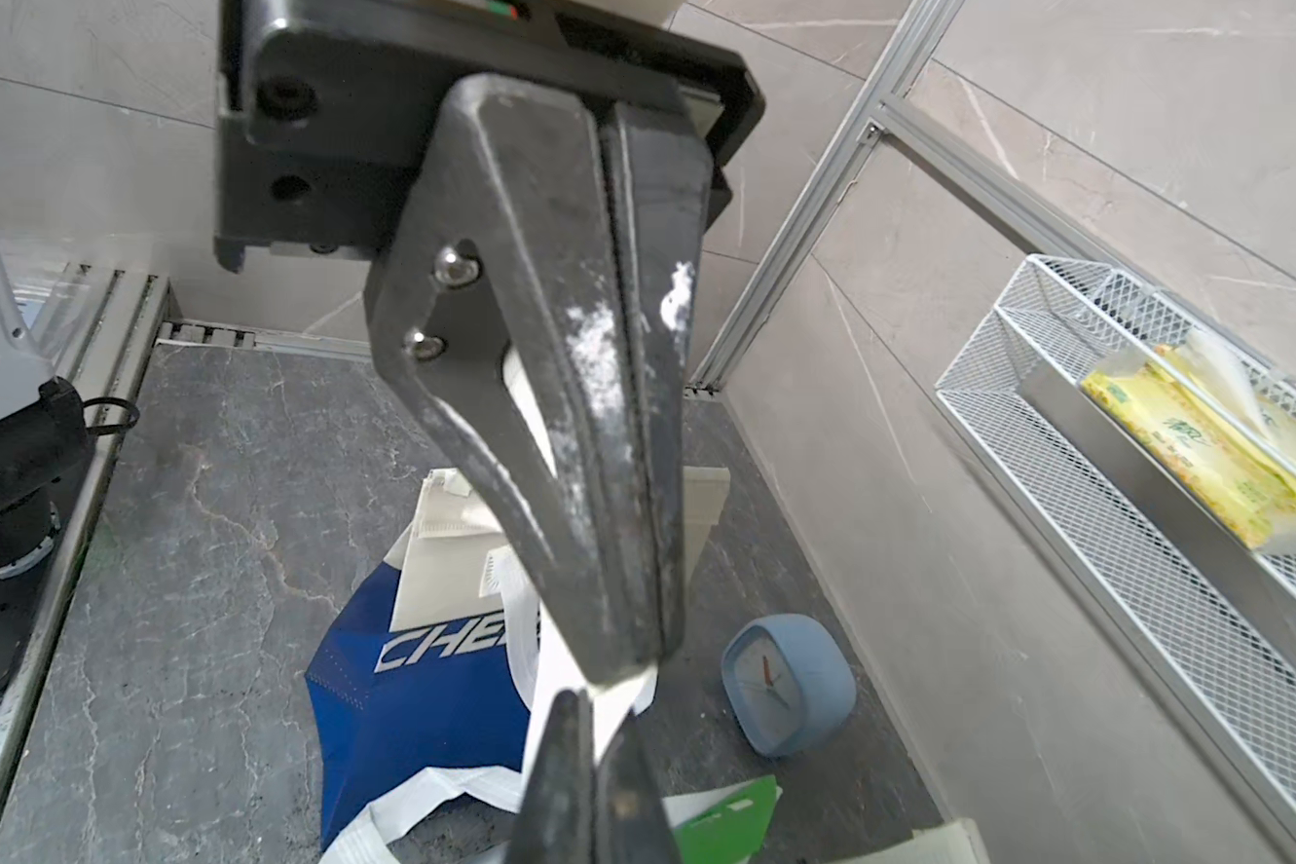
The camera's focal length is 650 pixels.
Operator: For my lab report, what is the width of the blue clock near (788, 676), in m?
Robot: 0.106 m.
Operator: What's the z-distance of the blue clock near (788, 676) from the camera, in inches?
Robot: 21.3 in.
